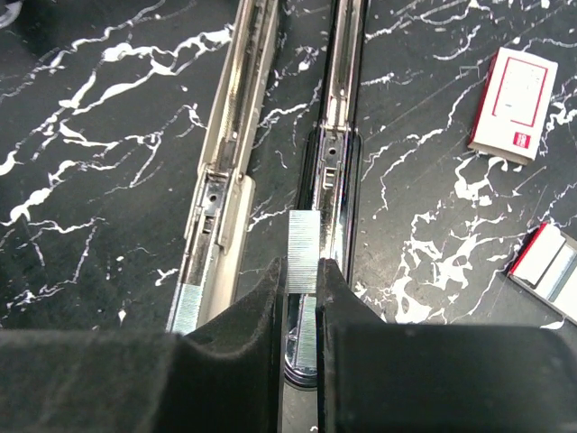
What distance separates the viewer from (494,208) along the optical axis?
0.23 meters

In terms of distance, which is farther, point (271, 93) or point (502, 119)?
point (271, 93)

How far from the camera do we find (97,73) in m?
0.28

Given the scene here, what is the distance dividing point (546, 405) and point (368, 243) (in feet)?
0.69

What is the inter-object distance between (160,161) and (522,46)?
9.99 inches

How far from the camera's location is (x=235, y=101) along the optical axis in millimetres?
242

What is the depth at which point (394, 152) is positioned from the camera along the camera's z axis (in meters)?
0.25

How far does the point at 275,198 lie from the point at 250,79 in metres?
0.07

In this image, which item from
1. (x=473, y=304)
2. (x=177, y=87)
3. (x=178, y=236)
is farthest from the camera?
(x=177, y=87)

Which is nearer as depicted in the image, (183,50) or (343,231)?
(343,231)

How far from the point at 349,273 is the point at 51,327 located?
18.4 centimetres

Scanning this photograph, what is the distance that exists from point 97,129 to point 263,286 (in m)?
0.22

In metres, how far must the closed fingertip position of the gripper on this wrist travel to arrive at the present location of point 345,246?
0.08

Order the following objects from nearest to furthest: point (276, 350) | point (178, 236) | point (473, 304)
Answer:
point (276, 350) < point (473, 304) < point (178, 236)

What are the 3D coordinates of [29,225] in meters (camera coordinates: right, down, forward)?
(-0.165, 0.006, 0.265)

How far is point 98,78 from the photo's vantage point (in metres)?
0.28

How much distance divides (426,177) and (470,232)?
43mm

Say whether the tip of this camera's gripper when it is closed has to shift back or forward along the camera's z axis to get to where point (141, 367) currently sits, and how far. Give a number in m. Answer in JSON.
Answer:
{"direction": "back", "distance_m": 0.115}

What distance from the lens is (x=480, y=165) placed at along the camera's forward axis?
9.34 inches

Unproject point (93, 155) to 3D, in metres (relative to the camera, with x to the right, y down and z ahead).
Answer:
(-0.128, -0.040, 0.270)

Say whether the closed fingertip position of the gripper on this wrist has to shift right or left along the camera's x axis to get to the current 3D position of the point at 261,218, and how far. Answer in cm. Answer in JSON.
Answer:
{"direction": "left", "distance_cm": 2.3}

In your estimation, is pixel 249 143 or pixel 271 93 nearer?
pixel 249 143

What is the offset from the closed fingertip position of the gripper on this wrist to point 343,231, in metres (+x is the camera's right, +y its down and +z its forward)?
(0.025, -0.011, 0.074)

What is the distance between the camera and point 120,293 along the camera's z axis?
0.817 ft

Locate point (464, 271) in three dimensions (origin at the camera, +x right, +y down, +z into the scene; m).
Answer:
(0.107, 0.033, 0.226)

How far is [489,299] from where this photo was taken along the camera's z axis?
0.22m

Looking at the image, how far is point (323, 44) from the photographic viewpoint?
26.7 centimetres
